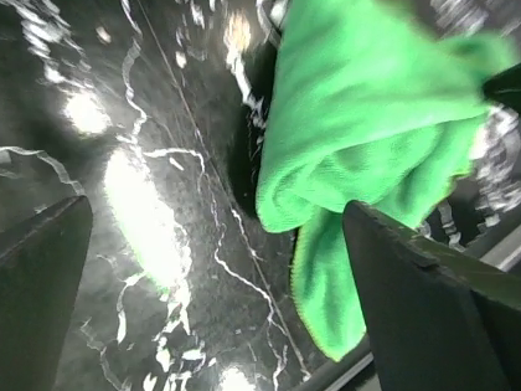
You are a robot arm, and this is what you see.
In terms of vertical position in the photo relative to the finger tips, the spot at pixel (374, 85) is further up.
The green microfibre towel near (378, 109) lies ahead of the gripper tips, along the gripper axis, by 0.136 m.
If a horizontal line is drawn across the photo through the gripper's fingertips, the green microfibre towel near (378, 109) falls above it.
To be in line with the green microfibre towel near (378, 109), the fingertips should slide 0.099 m right.
